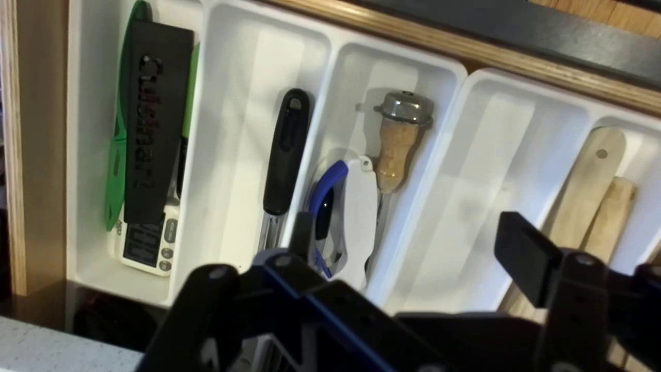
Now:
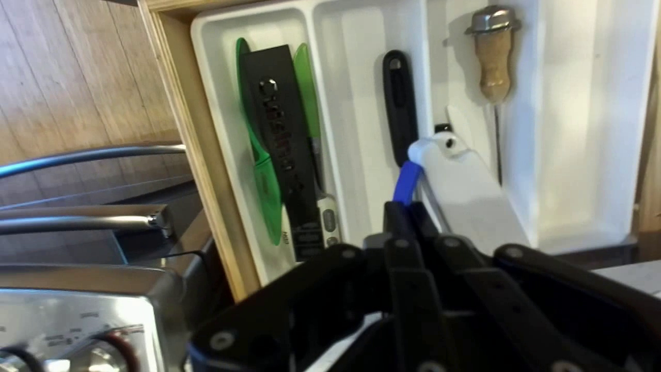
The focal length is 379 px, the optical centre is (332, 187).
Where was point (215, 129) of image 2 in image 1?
[65, 83]
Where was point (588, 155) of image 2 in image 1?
[459, 279]
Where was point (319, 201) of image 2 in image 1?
[167, 207]
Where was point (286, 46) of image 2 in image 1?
[191, 32]
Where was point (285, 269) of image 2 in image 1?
[109, 259]
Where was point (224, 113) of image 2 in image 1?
[86, 71]
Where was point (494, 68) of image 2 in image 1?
[389, 157]
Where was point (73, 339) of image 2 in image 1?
out of view
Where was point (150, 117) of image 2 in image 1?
hidden
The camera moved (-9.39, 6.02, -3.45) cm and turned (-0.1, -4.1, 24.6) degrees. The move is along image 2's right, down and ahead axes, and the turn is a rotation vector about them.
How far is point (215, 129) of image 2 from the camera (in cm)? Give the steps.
Match in image 1: (65, 83)
Lens distortion: small
Corrected for the turn = (65, 83) rotated by (0.1, 4.1, -24.6) degrees = (85, 197)
Shift in x = 85 - 215 = -130 px
Pixels from centre = 85 - 332 = -247 px
Depth = (focal length * move right - pixels from centre * move ahead) / shift = (379 * (-9.39) - (-247) * (-3.45)) / (-130) = (-3558.81 - 852.15) / (-130) = -4410.96 / (-130) = 33.9 cm
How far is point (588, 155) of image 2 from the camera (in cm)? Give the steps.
Match in image 1: (459, 279)
Lens distortion: small
Corrected for the turn = (459, 279) rotated by (0.1, 4.1, -24.6) degrees = (517, 212)
Shift in x = 517 - 588 = -71 px
Pixels from centre = 517 - 332 = 185 px
Depth = (focal length * move right - pixels from centre * move ahead) / shift = (379 * (-9.39) - 185 * (-3.45)) / (-71) = (-3558.81 - (-638.25)) / (-71) = -2920.56 / (-71) = 41.1 cm
